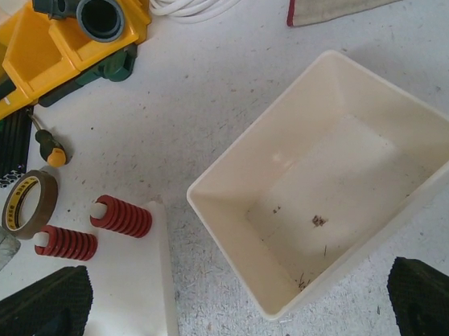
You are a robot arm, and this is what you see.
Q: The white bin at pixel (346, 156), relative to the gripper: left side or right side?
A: Right
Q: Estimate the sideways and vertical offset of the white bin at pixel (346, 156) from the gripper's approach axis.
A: 8.9 centimeters to the right; 3.0 centimeters down
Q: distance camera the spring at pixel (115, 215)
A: 27.4 centimeters
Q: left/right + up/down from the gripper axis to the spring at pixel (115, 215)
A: 10.5 centimeters to the left; 8.6 centimeters down
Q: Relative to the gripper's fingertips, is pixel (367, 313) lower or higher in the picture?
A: Lower
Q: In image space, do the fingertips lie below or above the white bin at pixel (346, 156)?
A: Below
